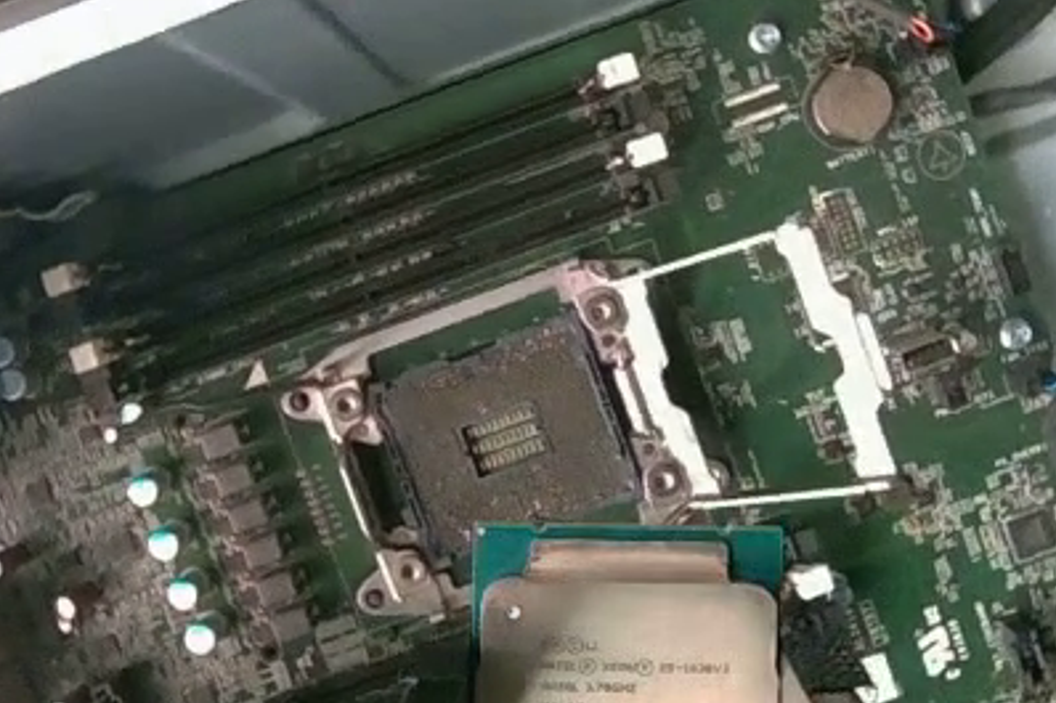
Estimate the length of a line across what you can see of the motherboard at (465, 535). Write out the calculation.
Physical size ~ 28.6 cm
Edge pixels: (32, 684), (1044, 338)
Size in pixels = sqrt((1044 - 32)**2 + (684 - 338)**2) = 1070 px
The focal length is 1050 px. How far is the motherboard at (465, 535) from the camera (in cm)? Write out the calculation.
Depth = focal length * physical size / size in pixels = 1050 * 28.6 / 1070 = 28.1 cm
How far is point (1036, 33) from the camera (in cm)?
28.9
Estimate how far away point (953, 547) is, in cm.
27.9
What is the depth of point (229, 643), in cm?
28.1
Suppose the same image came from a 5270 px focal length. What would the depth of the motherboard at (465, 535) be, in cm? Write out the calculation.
Depth = focal length * physical size / size in pixels = 5270 * 28.6 / 1070 = 140.9 cm
